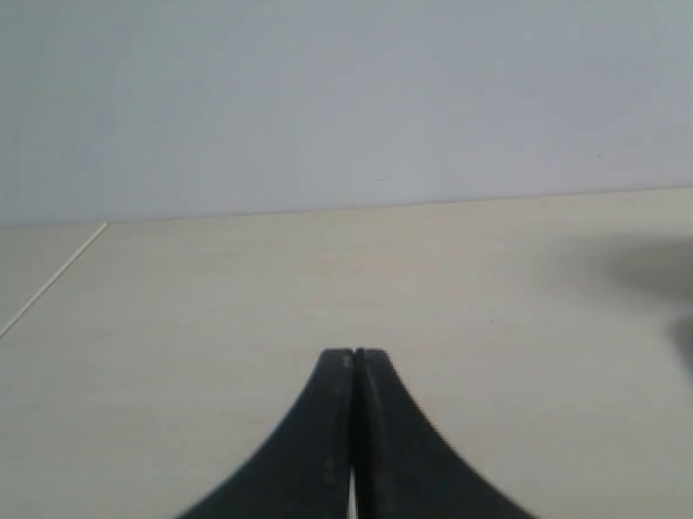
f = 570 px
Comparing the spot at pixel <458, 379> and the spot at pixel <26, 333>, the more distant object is the spot at pixel <26, 333>.
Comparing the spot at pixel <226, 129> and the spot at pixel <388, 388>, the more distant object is the spot at pixel <226, 129>.
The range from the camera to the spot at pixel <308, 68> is 60.6 cm.
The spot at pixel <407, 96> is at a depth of 61.6 cm.
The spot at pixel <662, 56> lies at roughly 58.0 cm from the camera.
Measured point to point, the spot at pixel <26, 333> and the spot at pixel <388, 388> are 52.1 cm apart.
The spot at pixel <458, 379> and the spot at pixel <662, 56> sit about 41.7 cm from each other.
